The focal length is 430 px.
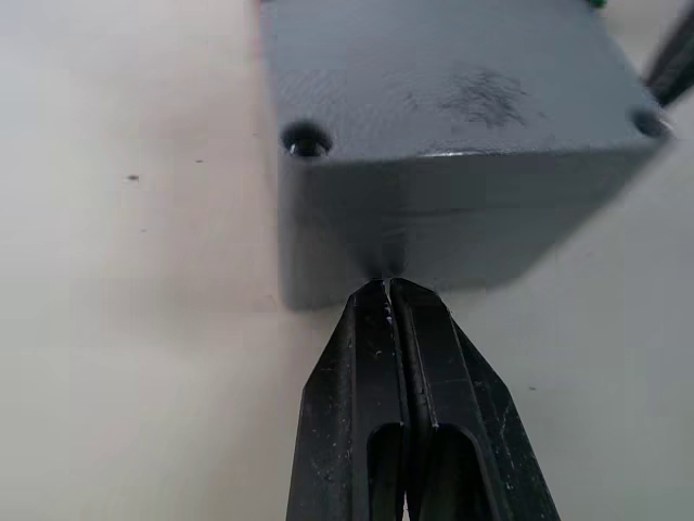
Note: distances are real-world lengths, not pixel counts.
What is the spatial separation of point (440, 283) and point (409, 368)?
0.04m

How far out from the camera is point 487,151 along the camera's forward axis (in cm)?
6.9

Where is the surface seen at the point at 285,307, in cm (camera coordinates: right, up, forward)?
(-1.6, -1.3, 11.3)

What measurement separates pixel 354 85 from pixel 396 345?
0.147 feet

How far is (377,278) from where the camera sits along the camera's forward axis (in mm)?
96

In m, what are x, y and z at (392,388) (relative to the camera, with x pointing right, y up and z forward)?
(0.007, -0.019, 0.062)

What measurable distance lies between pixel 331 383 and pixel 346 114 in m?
0.04

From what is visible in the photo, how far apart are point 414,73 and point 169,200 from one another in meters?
0.08

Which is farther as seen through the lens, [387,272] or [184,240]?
[184,240]

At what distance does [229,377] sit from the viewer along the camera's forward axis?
103mm

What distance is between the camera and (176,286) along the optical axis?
0.368 ft

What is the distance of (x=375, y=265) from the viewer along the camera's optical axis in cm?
9.2

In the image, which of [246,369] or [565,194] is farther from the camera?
[246,369]

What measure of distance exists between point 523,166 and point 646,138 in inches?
1.00

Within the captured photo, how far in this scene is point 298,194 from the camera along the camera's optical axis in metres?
0.07

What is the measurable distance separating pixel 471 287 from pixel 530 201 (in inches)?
1.50

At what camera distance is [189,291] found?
0.368 feet

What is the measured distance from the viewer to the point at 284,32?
7.9 centimetres

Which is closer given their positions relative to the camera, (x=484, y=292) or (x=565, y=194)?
(x=565, y=194)

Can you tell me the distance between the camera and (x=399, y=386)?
0.06 metres

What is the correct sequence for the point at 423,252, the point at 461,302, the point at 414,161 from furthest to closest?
1. the point at 461,302
2. the point at 423,252
3. the point at 414,161

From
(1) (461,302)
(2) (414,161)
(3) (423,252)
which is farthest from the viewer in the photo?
(1) (461,302)

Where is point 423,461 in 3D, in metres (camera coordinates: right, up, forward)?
(0.011, -0.028, 0.059)
